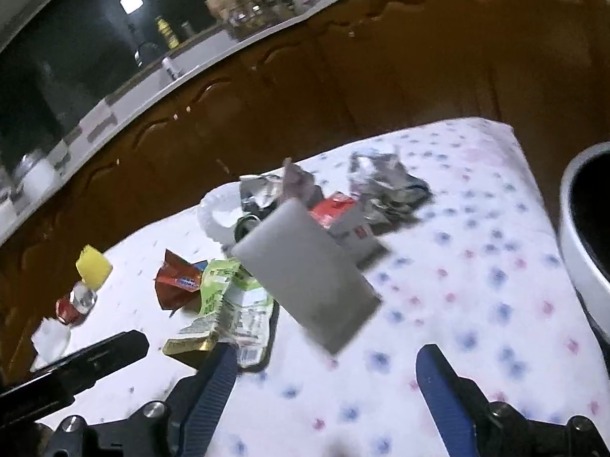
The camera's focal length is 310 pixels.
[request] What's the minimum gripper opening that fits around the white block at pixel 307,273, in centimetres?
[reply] about 5.2 cm
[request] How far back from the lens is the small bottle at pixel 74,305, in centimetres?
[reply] about 41.9 cm
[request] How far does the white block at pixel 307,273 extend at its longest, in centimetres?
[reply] about 9.3 cm
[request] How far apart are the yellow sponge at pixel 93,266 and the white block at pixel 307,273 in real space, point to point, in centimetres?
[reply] about 54.4 cm
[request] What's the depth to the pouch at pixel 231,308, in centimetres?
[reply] about 24.2 cm
